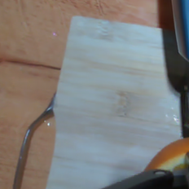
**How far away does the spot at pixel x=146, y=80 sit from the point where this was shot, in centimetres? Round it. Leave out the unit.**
28

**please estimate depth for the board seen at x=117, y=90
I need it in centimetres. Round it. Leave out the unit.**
28

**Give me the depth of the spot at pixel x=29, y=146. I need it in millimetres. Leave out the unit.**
308

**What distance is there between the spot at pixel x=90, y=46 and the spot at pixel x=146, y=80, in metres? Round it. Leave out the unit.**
0.05

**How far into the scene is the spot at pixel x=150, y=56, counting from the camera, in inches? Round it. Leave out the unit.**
11

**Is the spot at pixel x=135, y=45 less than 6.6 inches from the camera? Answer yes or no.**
no

